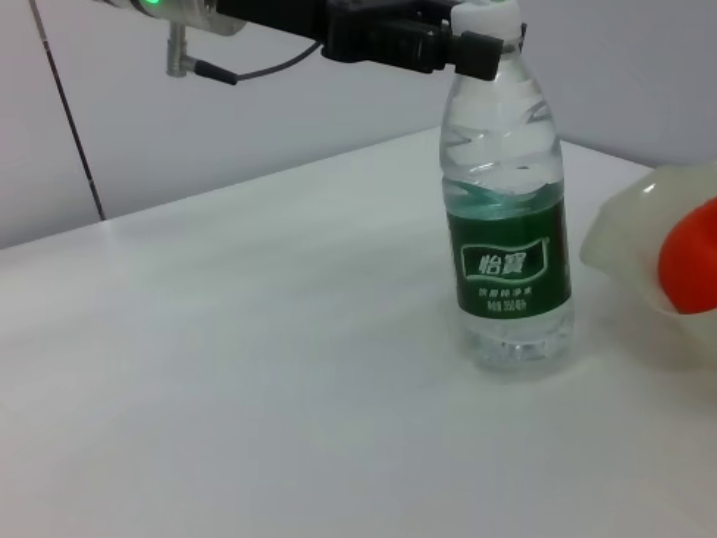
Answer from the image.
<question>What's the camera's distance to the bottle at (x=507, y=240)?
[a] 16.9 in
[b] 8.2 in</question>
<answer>[a] 16.9 in</answer>
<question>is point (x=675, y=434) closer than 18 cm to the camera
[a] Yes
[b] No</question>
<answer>[b] No</answer>
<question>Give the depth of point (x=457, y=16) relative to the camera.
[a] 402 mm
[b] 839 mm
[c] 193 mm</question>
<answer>[a] 402 mm</answer>
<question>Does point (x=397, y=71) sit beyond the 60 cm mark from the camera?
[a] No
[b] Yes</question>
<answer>[b] Yes</answer>
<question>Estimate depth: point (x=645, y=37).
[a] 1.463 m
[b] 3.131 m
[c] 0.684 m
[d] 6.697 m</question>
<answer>[c] 0.684 m</answer>
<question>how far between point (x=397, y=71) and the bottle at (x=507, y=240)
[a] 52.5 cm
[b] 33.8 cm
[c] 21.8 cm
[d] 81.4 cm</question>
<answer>[a] 52.5 cm</answer>
